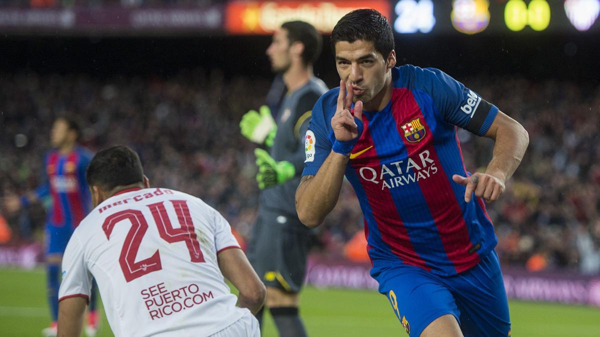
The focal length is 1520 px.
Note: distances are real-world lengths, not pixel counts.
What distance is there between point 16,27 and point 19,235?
6822mm

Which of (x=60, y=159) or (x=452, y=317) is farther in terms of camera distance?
(x=60, y=159)

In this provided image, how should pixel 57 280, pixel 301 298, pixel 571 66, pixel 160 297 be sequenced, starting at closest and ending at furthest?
pixel 160 297 < pixel 57 280 < pixel 301 298 < pixel 571 66

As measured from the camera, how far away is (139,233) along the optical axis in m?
6.54

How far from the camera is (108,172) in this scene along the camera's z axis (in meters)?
7.07

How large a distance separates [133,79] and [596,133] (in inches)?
795

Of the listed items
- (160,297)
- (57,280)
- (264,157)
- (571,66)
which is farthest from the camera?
(571,66)

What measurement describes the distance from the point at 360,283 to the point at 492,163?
2125 cm

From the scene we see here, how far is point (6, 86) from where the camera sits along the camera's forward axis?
1925 inches

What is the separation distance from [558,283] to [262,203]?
49.4ft

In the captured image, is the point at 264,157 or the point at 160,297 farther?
the point at 264,157

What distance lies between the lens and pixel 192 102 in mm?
46687

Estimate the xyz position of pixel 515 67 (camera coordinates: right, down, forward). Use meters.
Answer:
(6.37, -3.00, 44.94)

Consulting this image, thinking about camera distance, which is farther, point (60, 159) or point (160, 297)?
point (60, 159)

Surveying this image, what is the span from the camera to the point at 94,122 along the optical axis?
4541 cm

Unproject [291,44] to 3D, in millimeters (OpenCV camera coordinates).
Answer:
(-65, -919, 11227)

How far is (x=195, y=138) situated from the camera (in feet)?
142

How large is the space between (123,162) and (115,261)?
0.79 meters

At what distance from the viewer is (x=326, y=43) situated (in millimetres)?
44937

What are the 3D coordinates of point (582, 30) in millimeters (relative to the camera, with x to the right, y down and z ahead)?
(5180, -2533, 27922)

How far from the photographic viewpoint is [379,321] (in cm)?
2025

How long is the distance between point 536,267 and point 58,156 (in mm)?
11839

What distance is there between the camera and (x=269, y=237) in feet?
34.9
